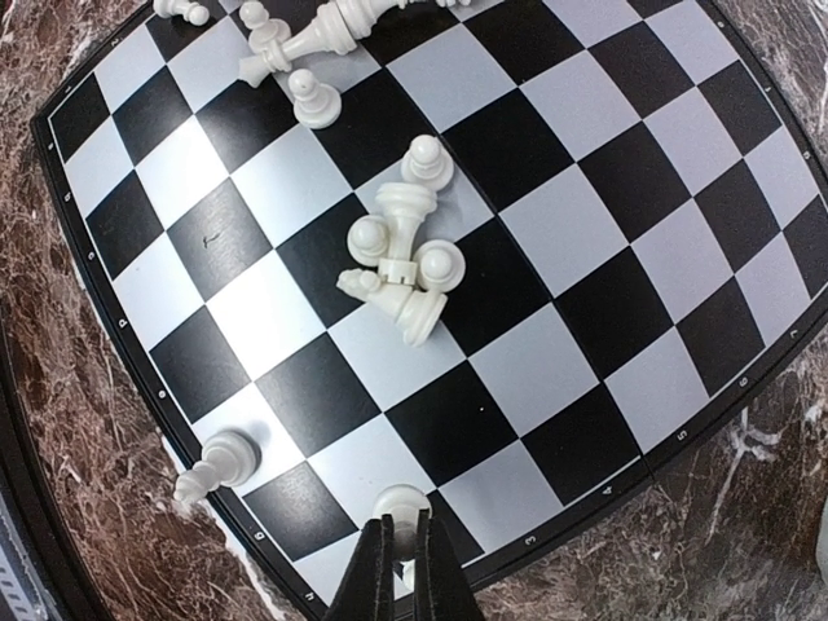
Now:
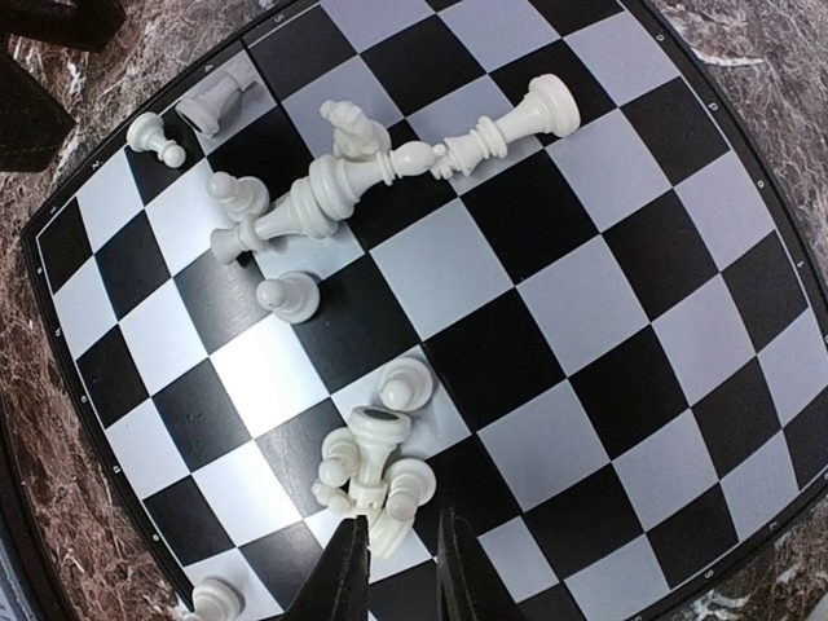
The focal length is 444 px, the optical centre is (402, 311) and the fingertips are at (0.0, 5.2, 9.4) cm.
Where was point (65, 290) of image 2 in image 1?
[78, 154]
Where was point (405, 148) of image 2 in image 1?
out of view
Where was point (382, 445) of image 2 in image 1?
[411, 210]
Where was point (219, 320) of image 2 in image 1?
[242, 141]
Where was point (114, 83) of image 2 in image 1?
out of view
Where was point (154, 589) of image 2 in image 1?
[157, 480]
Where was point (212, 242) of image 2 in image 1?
[240, 67]
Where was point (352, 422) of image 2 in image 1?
[381, 190]
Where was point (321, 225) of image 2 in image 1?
[347, 39]
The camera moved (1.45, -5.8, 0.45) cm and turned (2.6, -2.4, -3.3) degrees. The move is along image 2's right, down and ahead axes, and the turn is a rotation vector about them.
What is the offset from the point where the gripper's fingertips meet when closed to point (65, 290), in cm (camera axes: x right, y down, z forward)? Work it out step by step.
In image 1: (78, 154)
Lens distortion: too large to triangulate
Depth by eye ≈ 15.0 cm
Right of the camera ≈ -14.2 cm
Down from the camera ≈ -0.9 cm
From the fingertips = (right, down, depth) − fingertips = (-14.2, -0.9, 15.0) − (0.0, 5.2, 9.4) = (-14.2, -6.1, 5.6) cm
Would the fingertips close on that exact spot? no
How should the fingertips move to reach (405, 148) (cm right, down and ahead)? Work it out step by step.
In image 1: out of view, so can't triangulate
Depth by eye ≈ 11.7 cm
Right of the camera ≈ 0.1 cm
Down from the camera ≈ -4.5 cm
From the fingertips = (right, down, depth) − fingertips = (0.1, -4.5, 11.7) − (0.0, 5.2, 9.4) = (0.1, -9.7, 2.3) cm
Would the fingertips close on that exact spot? no
